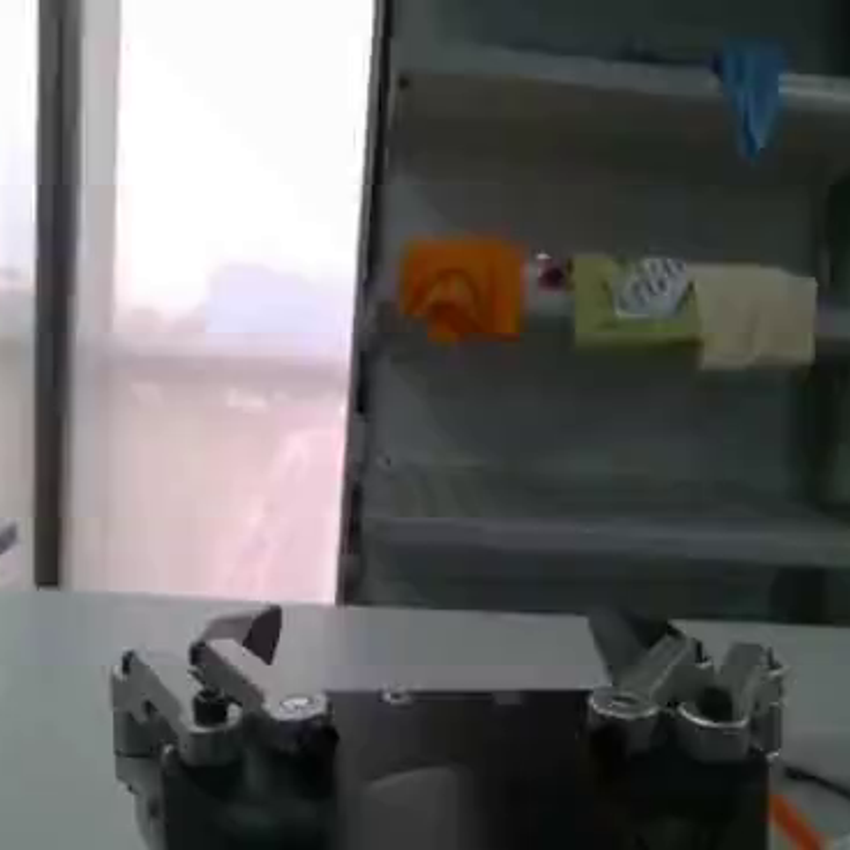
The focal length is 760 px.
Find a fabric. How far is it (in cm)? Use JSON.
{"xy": [756, 299], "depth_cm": 116.4}
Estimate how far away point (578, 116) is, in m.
1.30
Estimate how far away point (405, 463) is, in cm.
154.8
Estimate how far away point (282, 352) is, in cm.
170.5
